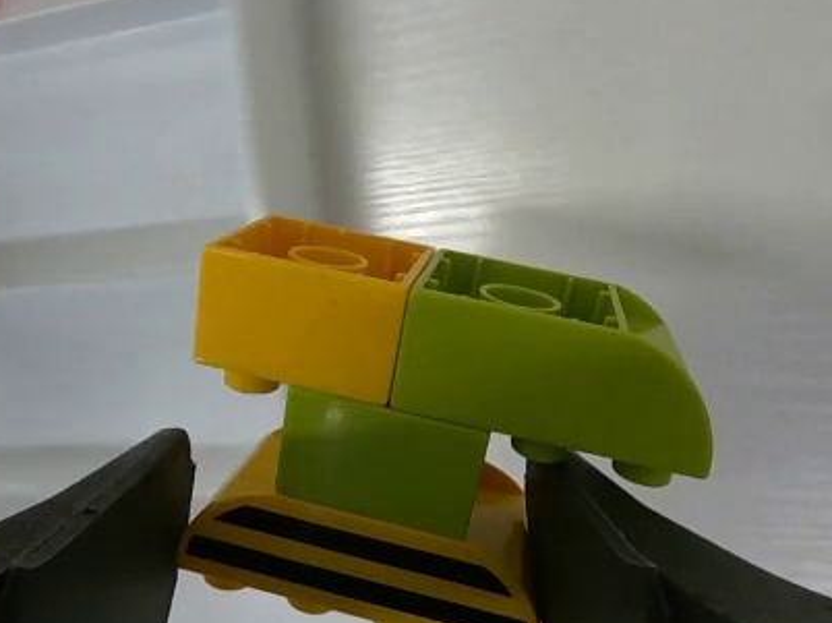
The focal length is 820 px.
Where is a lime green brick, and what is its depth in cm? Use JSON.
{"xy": [367, 460], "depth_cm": 12.6}
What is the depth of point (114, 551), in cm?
10.8
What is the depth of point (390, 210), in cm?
24.5
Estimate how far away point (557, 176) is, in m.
0.229
